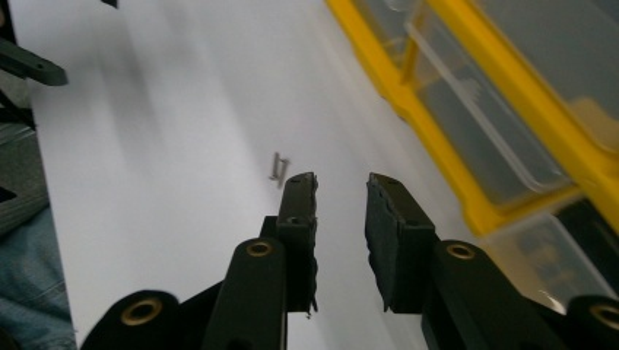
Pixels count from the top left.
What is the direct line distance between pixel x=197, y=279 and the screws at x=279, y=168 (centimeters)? 10.7
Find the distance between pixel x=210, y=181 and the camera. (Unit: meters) 0.269
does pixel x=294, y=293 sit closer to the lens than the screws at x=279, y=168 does Yes
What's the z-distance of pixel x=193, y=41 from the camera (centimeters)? 32.5
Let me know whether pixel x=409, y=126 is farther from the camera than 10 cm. Yes
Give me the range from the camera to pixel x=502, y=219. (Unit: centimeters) 19.7
